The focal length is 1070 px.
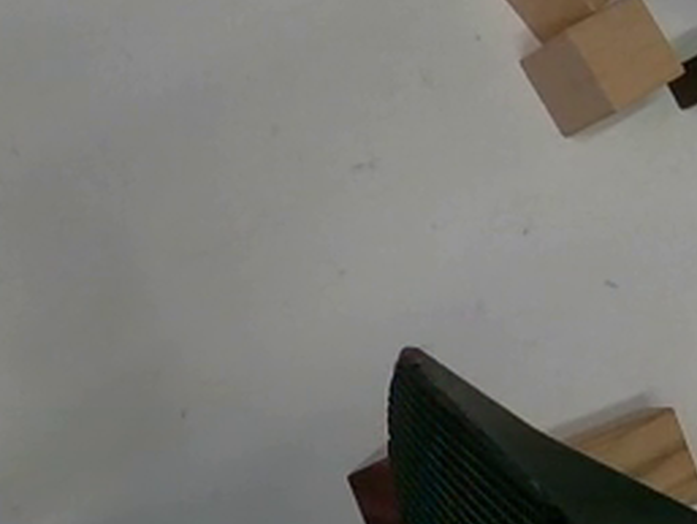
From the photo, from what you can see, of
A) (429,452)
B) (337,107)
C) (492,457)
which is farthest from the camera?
(337,107)

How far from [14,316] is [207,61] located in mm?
98

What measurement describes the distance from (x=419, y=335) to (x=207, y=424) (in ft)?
0.23

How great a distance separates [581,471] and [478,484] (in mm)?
10

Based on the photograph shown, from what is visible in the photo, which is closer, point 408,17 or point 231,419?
point 231,419

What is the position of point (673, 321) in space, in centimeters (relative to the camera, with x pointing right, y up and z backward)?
(10.3, -1.9, -36.5)

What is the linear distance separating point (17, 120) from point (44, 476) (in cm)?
10.2

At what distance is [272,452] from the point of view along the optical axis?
310mm

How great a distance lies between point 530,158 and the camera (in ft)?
1.17

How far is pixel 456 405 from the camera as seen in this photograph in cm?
12.2

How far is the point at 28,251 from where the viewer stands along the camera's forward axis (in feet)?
0.97

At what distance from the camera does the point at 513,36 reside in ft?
1.19

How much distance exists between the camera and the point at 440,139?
34.6 centimetres

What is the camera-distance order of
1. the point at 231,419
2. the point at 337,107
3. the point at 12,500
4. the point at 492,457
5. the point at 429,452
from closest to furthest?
the point at 492,457, the point at 429,452, the point at 12,500, the point at 231,419, the point at 337,107

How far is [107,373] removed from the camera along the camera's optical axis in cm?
29.7

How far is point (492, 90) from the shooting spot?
0.36 metres

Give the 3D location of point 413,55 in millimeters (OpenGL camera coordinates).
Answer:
(20, 66, -348)

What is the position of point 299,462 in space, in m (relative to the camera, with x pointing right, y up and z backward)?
(-0.015, -0.059, -0.313)

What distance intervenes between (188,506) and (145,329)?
0.169 ft

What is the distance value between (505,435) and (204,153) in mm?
220

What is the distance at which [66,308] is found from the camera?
0.30 m

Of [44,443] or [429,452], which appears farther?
[44,443]

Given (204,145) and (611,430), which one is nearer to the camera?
(204,145)
